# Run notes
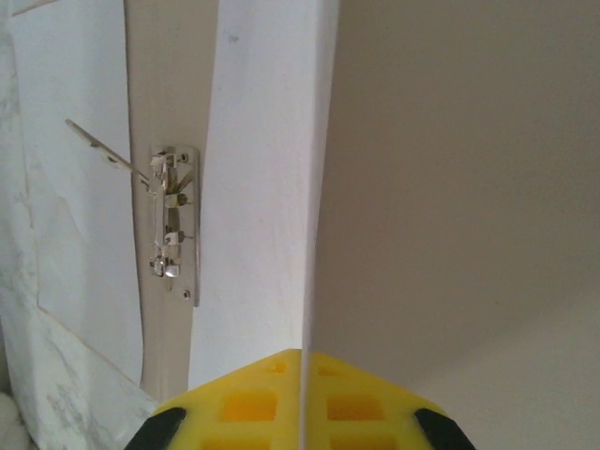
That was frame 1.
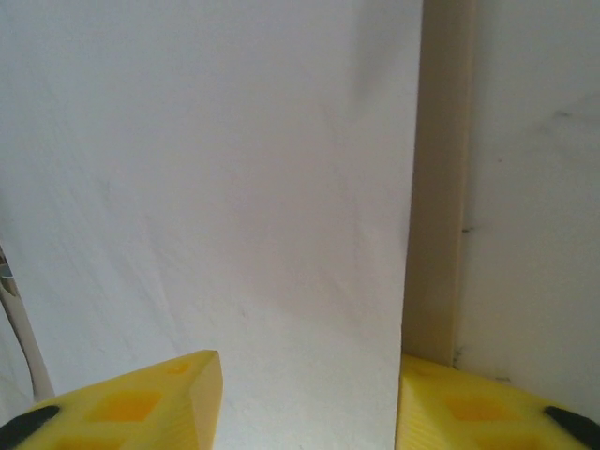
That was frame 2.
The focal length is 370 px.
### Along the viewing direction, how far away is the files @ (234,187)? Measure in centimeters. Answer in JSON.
{"result_cm": 9.9}

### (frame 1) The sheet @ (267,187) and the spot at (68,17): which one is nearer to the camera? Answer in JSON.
{"result": "sheet @ (267,187)"}

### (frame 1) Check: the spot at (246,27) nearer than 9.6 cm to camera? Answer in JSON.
{"result": false}

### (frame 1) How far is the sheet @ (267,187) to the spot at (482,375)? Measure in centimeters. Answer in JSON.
{"result_cm": 12.4}

